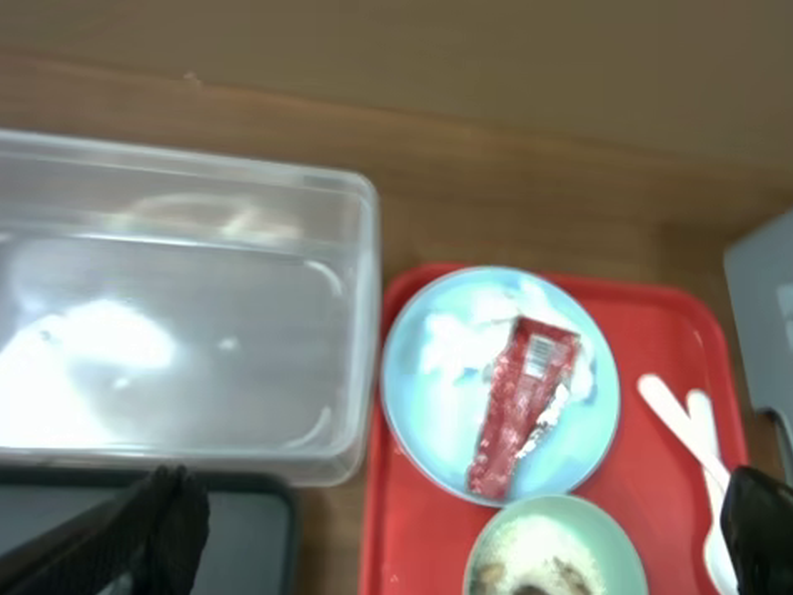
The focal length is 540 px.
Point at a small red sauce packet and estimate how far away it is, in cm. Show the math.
Location: (518, 401)
Opposite edges: (493, 498), (547, 324)
Apparent size = √((547 − 493)² + (498 − 324)²) = 182 px
Physical size ≈ 13.1 cm
Distance = focal length × physical size ÷ apparent size = 540 × 13.1 ÷ 182 = 38.9 cm
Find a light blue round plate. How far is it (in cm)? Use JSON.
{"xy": [414, 393], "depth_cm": 40.8}
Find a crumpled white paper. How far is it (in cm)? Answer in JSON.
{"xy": [463, 341], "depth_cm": 43.4}
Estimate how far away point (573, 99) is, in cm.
50.5
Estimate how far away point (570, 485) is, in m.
0.39
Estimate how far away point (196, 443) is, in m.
0.36
